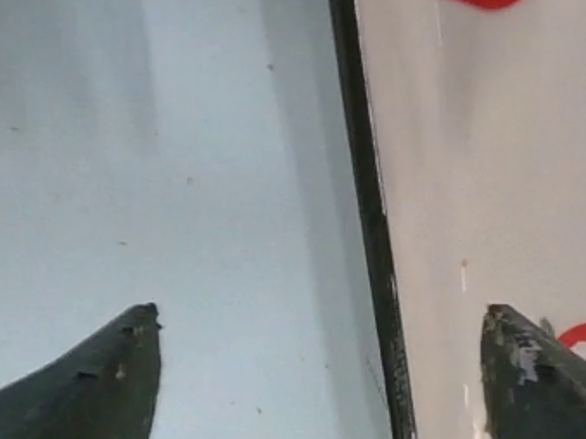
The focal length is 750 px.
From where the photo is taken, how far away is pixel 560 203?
0.175m

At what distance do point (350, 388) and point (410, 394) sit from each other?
0.82 inches

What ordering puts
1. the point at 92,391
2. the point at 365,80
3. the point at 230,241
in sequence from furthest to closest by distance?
the point at 230,241 → the point at 365,80 → the point at 92,391

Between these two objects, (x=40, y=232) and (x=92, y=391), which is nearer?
(x=92, y=391)

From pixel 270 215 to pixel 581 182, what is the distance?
0.074 m

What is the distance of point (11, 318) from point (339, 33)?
10.7cm

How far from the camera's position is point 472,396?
0.192 meters

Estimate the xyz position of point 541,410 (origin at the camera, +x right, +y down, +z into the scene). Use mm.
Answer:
(36, 27, 105)

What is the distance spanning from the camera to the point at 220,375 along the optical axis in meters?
0.194

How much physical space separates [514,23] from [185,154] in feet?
0.258

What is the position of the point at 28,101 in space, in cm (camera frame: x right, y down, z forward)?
(-5.8, -2.6, 16.8)

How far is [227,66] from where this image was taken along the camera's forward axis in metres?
0.166

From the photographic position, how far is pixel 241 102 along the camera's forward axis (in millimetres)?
168

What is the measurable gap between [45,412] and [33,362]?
0.105 m

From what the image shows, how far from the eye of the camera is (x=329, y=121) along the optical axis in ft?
0.558

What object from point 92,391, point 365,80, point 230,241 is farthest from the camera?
point 230,241

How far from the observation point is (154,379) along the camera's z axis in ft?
0.462

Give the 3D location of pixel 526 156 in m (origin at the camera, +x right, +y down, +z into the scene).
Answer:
(0.054, -0.015, 0.171)

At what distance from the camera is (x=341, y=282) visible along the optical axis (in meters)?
0.185

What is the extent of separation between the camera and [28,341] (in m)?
0.189

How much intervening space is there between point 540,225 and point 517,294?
1.9 centimetres

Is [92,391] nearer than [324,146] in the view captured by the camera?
Yes

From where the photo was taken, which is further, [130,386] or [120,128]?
[120,128]
